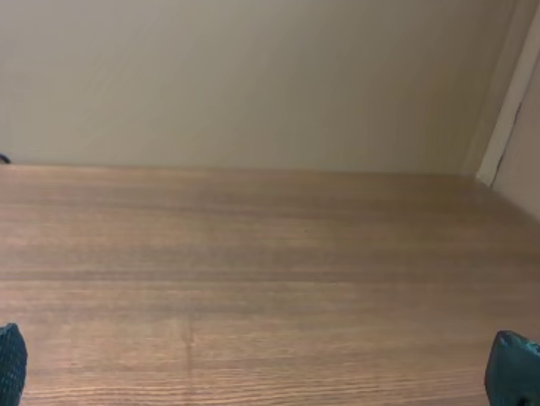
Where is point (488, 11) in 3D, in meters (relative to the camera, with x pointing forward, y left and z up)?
(0.637, -0.294, 0.258)

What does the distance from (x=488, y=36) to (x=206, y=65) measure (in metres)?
0.392

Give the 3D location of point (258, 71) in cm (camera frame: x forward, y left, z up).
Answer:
(59.9, 1.5, 16.6)

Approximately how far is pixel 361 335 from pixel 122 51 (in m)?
0.405

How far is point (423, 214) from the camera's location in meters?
0.610

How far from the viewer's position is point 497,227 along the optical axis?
2.008 feet

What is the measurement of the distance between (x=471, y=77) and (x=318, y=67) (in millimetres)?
231

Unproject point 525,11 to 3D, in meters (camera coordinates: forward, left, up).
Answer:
(0.650, -0.351, 0.263)

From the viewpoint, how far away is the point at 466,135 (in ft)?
2.375

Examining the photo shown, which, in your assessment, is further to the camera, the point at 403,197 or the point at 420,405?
the point at 403,197

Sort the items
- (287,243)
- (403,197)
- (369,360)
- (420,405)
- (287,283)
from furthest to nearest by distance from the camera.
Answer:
(403,197) → (287,243) → (287,283) → (369,360) → (420,405)

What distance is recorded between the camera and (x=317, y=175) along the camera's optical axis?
0.672 metres

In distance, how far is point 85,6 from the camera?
514 mm

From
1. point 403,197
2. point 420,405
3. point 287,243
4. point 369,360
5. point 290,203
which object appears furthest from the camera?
point 403,197

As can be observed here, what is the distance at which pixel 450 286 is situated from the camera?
47.6cm

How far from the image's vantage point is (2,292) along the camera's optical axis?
374mm

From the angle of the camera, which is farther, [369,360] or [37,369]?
[369,360]

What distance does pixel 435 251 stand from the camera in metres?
0.534

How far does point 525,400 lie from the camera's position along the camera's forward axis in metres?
0.085

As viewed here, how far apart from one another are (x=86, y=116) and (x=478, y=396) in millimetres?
496

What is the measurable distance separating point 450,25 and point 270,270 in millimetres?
423

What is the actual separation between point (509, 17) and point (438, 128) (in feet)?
0.572
